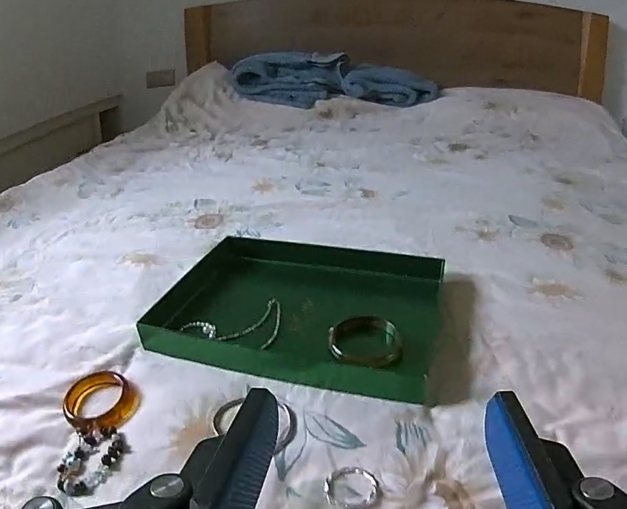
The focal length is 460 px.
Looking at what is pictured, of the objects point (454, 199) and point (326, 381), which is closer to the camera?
point (326, 381)

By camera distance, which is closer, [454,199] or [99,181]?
[454,199]

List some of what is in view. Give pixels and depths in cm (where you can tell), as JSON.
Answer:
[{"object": "dark beaded bracelet", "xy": [94, 460]}, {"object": "green tray", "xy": [194, 293], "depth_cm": 55.7}, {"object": "amber bangle", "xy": [101, 401]}, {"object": "dark bangle", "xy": [366, 341]}, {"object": "chain", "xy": [253, 327]}, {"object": "thin silver hoop", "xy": [290, 423]}]

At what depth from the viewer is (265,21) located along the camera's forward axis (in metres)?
1.82

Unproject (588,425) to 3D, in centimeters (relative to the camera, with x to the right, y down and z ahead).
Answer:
(23.4, 14.8, 32.3)

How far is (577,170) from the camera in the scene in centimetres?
97.0

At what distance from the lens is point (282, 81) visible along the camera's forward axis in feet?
5.17

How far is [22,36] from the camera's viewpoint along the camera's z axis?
1.44 meters

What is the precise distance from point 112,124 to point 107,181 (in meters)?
1.34

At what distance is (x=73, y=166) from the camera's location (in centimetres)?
117.1

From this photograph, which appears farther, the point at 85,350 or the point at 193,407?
the point at 85,350

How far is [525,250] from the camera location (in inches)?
24.30

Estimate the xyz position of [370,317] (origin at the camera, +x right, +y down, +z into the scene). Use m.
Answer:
(0.060, 0.067, 0.481)

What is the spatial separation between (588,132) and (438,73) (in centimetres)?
70.6

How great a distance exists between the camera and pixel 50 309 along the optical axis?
1.792 feet

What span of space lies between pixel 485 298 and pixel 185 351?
0.34 m

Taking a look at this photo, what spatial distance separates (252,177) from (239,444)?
0.92m

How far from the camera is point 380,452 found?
335 millimetres
